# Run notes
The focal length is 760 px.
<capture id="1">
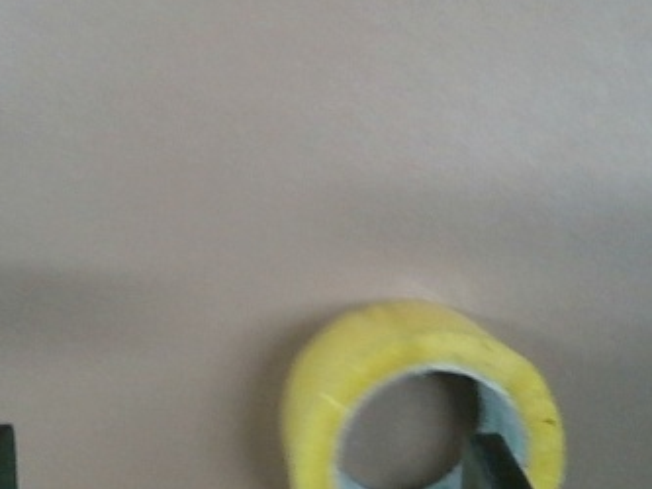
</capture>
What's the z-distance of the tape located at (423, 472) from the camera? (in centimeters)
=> 36.1 centimetres
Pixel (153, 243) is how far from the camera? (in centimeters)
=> 32.6 centimetres
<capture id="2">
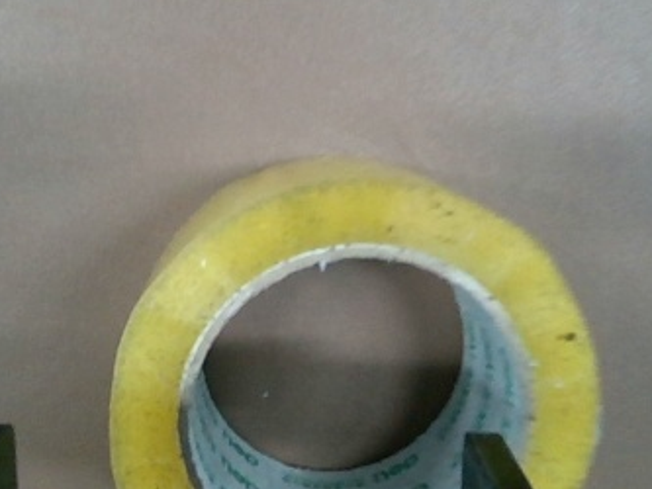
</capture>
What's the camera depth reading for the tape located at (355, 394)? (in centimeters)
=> 21.9 centimetres
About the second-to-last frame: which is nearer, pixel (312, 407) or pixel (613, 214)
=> pixel (312, 407)
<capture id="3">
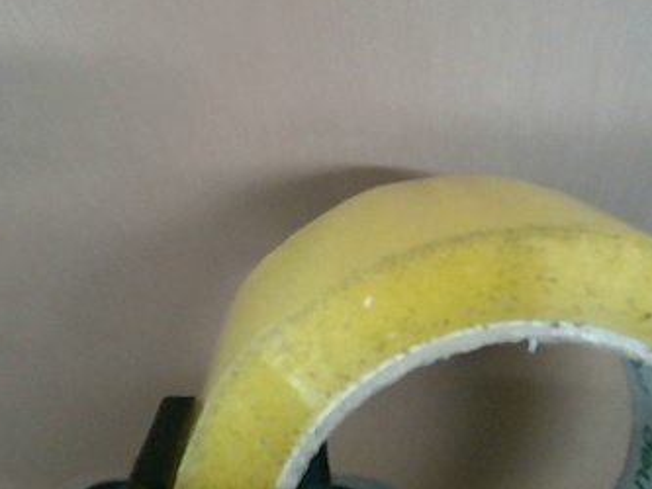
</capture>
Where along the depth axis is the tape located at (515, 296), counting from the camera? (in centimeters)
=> 11.0 centimetres
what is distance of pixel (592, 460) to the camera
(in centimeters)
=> 20.8 centimetres
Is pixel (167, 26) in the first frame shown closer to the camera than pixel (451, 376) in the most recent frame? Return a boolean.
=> false
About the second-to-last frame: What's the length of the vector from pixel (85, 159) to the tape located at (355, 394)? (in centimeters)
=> 9.9 centimetres
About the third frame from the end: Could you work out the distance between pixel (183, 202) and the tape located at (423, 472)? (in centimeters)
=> 16.7 centimetres
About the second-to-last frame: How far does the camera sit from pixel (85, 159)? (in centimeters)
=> 19.8 centimetres
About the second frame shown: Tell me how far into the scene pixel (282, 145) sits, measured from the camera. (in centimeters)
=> 20.3 centimetres
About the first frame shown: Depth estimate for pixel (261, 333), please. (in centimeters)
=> 34.0 centimetres
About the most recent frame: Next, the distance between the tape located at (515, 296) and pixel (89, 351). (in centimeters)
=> 12.0 centimetres
